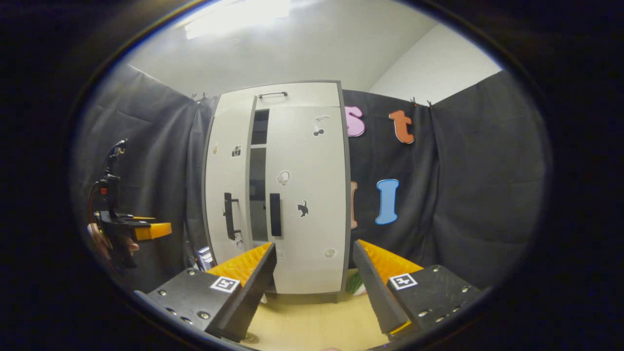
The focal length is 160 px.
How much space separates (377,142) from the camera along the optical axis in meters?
0.87

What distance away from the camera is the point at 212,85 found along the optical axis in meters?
1.67

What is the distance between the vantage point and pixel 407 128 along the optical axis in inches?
35.28

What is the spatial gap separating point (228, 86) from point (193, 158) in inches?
75.18

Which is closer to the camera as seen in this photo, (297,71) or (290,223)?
(290,223)

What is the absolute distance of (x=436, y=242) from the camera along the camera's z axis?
786 millimetres

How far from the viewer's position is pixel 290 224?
475mm

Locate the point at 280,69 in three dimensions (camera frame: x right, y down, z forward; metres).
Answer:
(-0.451, -1.744, 1.657)

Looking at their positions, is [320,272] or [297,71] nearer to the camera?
[320,272]

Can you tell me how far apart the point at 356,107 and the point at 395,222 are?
2.846 feet

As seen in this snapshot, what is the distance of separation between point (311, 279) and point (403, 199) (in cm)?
75.8

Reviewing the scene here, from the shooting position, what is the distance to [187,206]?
2.518ft

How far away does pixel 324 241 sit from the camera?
47.2 centimetres

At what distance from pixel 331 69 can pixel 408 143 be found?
1752 mm

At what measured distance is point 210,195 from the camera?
46.1cm

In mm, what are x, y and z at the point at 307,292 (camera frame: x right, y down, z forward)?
(-19, 498, 456)

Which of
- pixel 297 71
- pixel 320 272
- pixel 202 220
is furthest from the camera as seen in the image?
pixel 297 71

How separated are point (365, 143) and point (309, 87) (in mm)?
500

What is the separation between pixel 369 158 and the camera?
0.86 metres

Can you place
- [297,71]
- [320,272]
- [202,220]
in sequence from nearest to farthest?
[320,272] → [202,220] → [297,71]

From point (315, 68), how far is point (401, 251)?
2554mm

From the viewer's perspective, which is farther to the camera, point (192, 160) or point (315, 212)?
point (192, 160)

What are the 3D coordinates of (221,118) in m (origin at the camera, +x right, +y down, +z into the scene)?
(-0.360, -0.274, 0.498)
